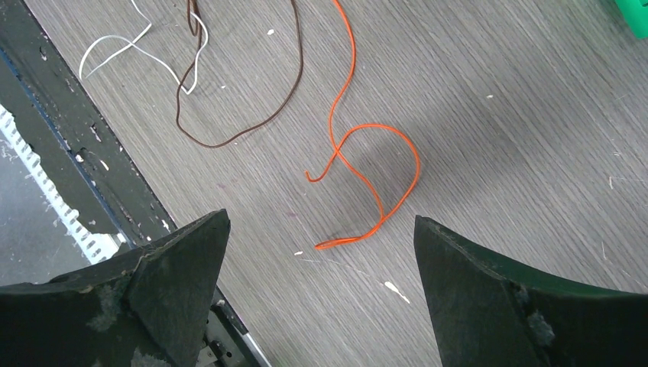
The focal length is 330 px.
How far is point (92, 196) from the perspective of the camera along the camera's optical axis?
0.349 m

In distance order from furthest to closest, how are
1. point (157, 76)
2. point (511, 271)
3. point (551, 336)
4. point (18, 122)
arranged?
1. point (18, 122)
2. point (157, 76)
3. point (511, 271)
4. point (551, 336)

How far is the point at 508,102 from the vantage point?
0.742ft

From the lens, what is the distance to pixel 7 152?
0.376 metres

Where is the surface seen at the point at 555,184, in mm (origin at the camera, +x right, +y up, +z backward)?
(159, 0, -226)

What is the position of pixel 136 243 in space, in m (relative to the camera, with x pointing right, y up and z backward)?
(-0.201, -0.062, -0.347)

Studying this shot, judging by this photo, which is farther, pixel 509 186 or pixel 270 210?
pixel 270 210

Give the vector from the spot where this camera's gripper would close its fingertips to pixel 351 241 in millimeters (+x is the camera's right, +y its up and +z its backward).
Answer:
(25, -31, -126)

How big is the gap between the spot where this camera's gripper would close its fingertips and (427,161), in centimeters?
13.1

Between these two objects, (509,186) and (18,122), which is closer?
(509,186)

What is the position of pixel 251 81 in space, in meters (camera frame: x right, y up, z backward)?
(-0.063, 0.087, -0.278)

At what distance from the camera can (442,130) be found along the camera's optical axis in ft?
0.792

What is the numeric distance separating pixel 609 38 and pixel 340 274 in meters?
0.249

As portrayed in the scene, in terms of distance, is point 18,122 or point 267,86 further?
point 18,122

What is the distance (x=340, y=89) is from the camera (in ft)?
0.846

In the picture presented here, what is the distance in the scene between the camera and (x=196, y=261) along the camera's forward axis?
116 millimetres

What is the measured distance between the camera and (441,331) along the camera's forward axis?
4.59 inches

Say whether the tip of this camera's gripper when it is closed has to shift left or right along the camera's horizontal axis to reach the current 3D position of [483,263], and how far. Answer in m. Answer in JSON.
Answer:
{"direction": "right", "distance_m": 0.046}

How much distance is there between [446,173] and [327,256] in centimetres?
12.0

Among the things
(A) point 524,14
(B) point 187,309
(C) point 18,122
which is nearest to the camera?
(B) point 187,309

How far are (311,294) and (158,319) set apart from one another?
8.58 inches

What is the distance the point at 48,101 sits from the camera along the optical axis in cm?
34.9

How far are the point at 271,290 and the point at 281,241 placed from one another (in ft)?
0.166

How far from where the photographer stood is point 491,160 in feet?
0.772

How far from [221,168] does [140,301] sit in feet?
0.755

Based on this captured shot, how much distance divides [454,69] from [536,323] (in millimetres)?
206

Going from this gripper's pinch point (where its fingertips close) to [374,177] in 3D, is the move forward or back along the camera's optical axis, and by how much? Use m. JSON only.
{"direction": "forward", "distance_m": 0.112}
